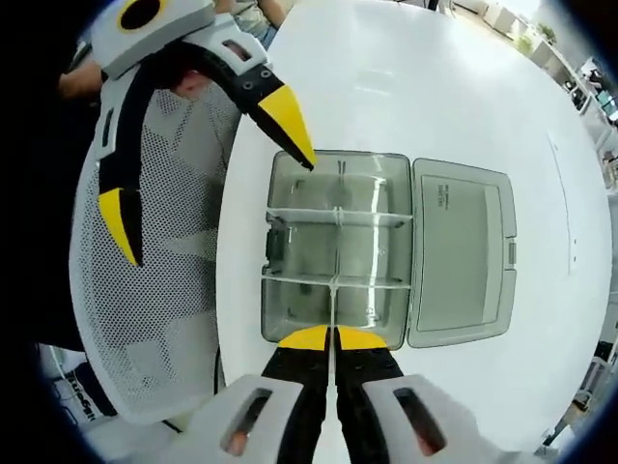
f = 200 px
- What is the depth value of the spot at pixel (396, 145), in m?
= 0.203
- Camera-to-table at (464, 87) range, in m?
= 0.205
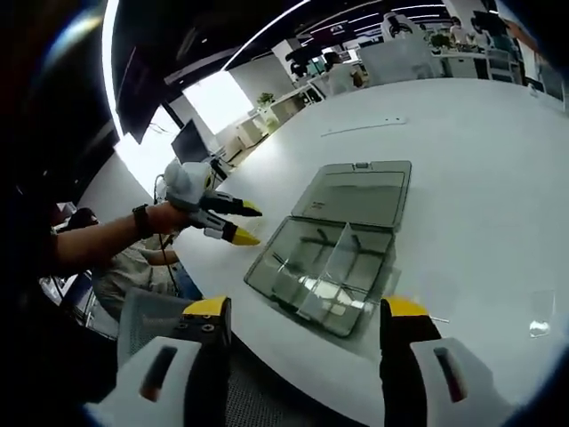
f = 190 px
- What is the depth value of the spot at pixel (209, 75), in m?
= 3.578
- Camera-to-spot at pixel (273, 243) range, in m?
= 0.264
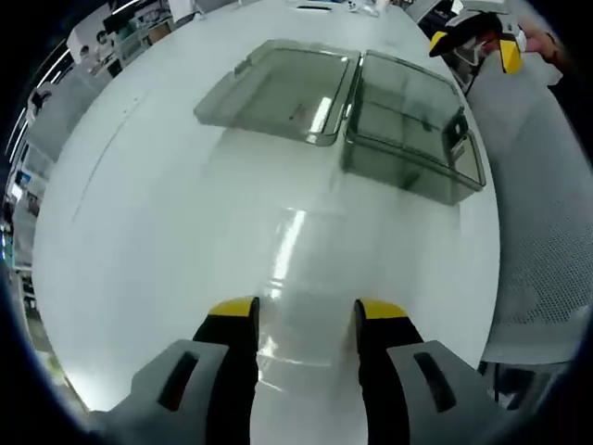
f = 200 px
- What is the depth value of the box at (409, 130), in m?
= 0.175
- Camera-to-spot at pixel (282, 285) range, in m?
= 0.129
